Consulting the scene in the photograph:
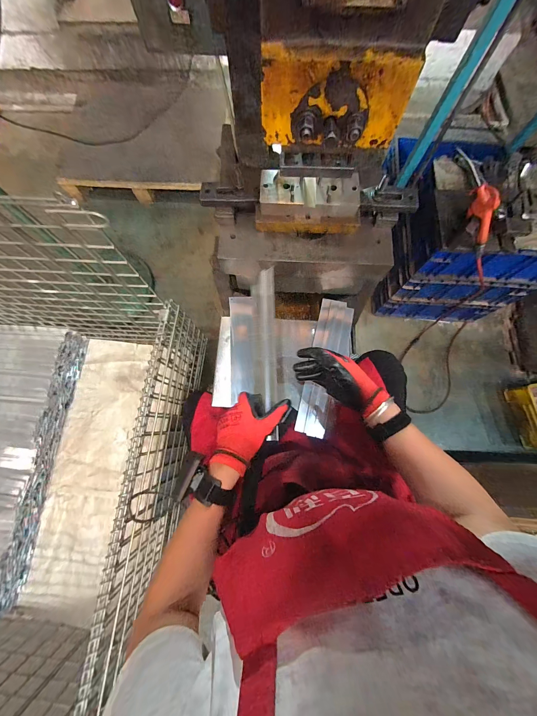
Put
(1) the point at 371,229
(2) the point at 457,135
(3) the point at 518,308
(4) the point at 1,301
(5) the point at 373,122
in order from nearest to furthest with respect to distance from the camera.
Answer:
(5) the point at 373,122
(1) the point at 371,229
(4) the point at 1,301
(3) the point at 518,308
(2) the point at 457,135

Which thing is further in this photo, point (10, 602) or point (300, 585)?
point (10, 602)

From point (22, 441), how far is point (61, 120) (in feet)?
5.387

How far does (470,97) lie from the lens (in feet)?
4.586

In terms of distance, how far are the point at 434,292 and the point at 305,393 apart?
0.763 m

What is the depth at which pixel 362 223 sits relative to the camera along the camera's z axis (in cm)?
54.4

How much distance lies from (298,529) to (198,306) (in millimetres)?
1115

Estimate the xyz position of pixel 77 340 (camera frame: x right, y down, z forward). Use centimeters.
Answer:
(-71.6, -6.6, 98.3)

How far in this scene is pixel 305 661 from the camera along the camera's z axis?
17.5 centimetres

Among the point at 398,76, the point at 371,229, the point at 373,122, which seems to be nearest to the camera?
the point at 398,76

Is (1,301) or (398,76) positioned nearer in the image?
(398,76)

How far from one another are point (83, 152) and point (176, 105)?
454 millimetres

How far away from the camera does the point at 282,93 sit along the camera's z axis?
0.970 feet

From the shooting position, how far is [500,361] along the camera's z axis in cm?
112.7

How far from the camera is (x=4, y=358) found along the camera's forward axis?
1004 mm

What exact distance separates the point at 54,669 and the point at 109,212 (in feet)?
5.188

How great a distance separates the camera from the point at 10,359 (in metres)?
1.022

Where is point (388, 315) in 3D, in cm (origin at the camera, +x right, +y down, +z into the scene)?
(54.3, -19.1, 119.0)

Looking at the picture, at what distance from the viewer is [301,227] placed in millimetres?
529

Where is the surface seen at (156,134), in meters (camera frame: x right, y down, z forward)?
(-0.489, -0.974, 1.144)

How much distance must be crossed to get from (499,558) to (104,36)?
204.0 cm

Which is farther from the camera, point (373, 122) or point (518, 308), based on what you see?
point (518, 308)

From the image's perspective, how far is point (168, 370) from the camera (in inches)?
31.22
